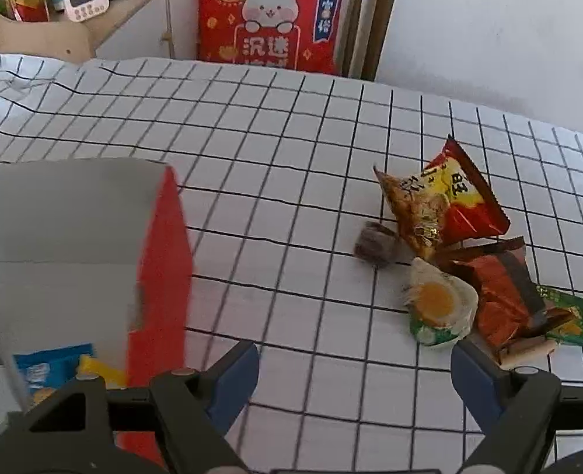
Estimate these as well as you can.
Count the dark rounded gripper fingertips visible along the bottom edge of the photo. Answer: There are two.
The point at column 364, row 243 is how far from the camera, in inches? Answer: ~11.7 in
In terms of distance from the camera, by what margin does the checked table located at column 273, row 159 exceed the spot located at column 48, row 369, in inches? Answer: ~6.2 in
Determine the distance from the checked table located at column 273, row 159 to the spot located at column 48, row 369. In inches, please. Answer: ~9.8 in
How far off is the spot located at column 270, row 10 from whoever took this picture, in inches? Answer: ~30.8 in
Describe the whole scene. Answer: A white surface with a grid of dark lines holds a small cluster of wrapped items on the right, in red, gold, brown and green. On the left is an open container with a red edge, with some blue and yellow items inside. Dark gripper fingers reach in from the bottom of the view.
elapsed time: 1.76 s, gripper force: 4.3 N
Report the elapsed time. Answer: 1.76 s
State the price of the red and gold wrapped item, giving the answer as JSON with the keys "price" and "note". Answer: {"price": null, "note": "The price can't be told from the photo."}
